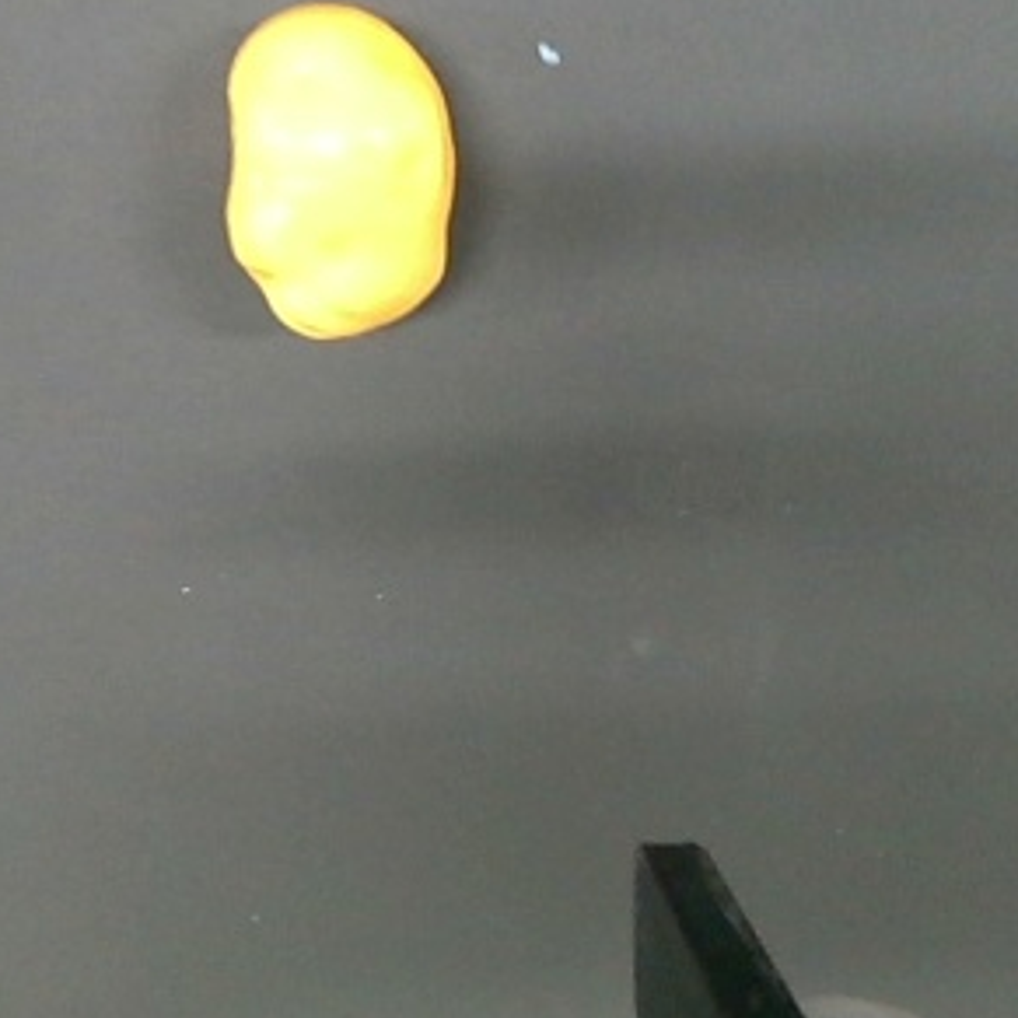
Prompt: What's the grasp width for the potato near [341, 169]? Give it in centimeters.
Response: roughly 6.3 cm

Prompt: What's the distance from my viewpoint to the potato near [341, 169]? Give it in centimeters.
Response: 36.5 cm from the camera.

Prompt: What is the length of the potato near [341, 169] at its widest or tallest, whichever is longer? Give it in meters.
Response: Around 0.092 m long.

